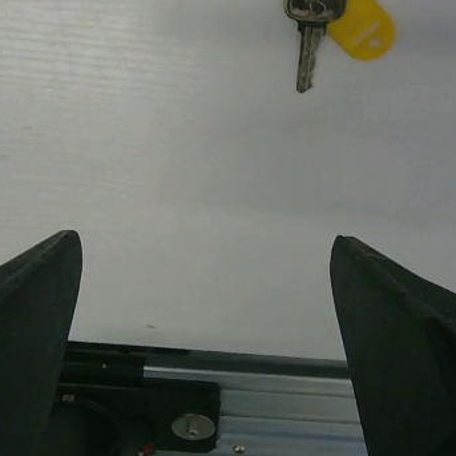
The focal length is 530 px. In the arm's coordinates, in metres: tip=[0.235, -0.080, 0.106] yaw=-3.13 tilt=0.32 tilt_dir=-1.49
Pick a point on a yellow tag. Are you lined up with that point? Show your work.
Yellow tag: at (363, 21)
Spot straight below the gripper: (213, 96)
Offset right in the picture ~ 0.063 m
Offset up in the picture ~ 0.035 m
Picture right, in the arm's axes = (cos(yaw), sin(yaw)) = (cos(-3.13), sin(-3.13)) = (-1.000, -0.012)
Picture up, in the arm's axes = (-sin(yaw), cos(yaw)) = (0.012, -1.000)
Move = offset right * picture right + offset up * picture up = 0.063 * (-1.000, -0.012) + 0.035 * (0.012, -1.000) = (-0.063, -0.036) m
New position = tip + move = (0.235, -0.080) + (-0.063, -0.036) = (0.172, -0.116) m
Distance to move = sqrt((-0.063)**2 + (-0.036)**2) = 0.073 m
Lined up (within 0.02 m)? 0.073 >= 0.02, so no
